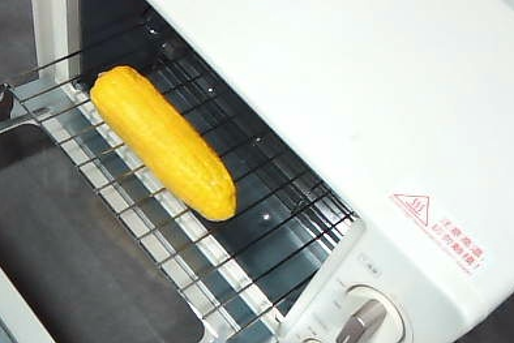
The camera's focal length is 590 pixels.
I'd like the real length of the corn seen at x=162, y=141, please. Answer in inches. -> Roughly 5.1 in.
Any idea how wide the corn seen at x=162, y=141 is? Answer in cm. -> Roughly 4.2 cm.
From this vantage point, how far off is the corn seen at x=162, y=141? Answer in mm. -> Roughly 381 mm.
